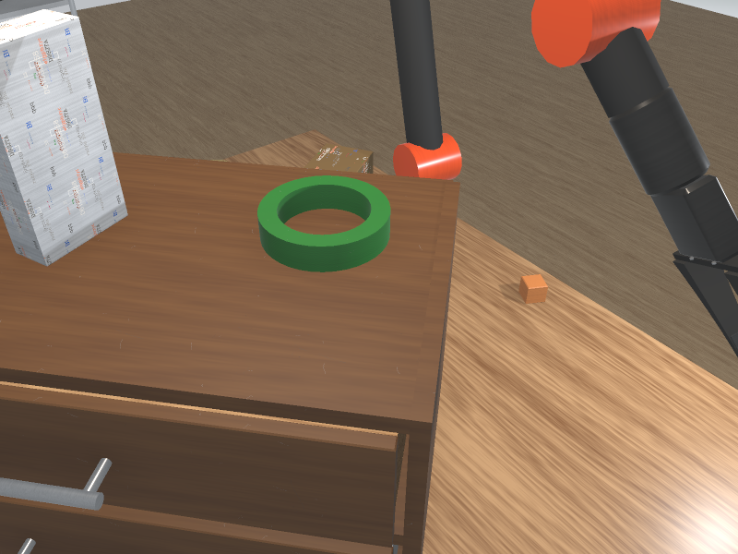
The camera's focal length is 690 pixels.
**Question:** Can you tell me whether the box at [53, 139] or the block at [533, 289] is closer to the camera?
**Answer:** the box

**Question:** Can you tell me whether point [448, 319] or point [298, 508] is closer to the camera?
**Answer:** point [298, 508]

**Question:** Can you tell me whether point [84, 332] or point [445, 177] is closer to the camera?
**Answer:** point [84, 332]

**Question:** Work out how far point [225, 529] is from the camera's viewpoint. No need to be exact.
**Answer:** 0.51 m

**Question:** Point [59, 14]: less than 1.1 m from camera? (Y/N)
**Answer:** Y

